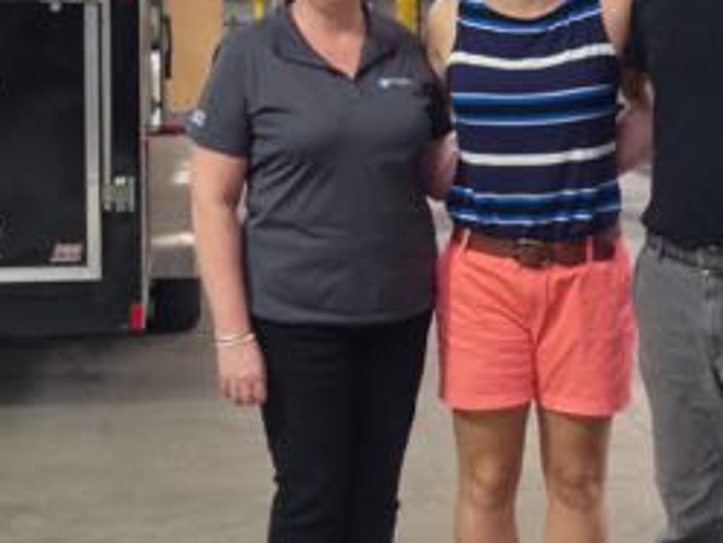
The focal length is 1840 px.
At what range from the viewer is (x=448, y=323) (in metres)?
3.38

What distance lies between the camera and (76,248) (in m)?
6.13

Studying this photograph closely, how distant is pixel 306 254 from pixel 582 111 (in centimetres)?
57

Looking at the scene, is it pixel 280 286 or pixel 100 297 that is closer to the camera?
pixel 280 286

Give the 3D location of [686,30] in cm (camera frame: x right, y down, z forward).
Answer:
(55, -40, 304)

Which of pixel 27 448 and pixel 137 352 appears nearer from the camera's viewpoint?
pixel 27 448

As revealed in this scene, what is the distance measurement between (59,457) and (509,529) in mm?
2755

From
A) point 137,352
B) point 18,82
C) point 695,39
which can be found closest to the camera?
point 695,39

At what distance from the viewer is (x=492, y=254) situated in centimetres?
330

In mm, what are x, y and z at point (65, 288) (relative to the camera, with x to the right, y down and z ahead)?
(-974, 56, 6152)

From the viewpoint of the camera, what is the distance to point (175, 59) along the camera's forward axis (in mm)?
8111

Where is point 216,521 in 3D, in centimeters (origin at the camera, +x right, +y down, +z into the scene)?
(-40, 70, 521)

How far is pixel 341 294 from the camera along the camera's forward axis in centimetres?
337

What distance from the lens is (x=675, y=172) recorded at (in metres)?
3.11

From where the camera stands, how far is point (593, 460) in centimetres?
339

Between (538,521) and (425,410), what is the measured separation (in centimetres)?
154

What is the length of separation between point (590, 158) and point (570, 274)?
21 centimetres

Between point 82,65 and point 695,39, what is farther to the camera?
point 82,65

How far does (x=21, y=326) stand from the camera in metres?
6.15

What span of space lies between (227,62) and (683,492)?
1.14m

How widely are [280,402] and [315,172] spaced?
456 millimetres

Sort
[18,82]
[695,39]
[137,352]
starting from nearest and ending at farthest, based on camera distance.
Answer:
[695,39]
[18,82]
[137,352]

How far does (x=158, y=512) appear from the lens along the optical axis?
5310 millimetres
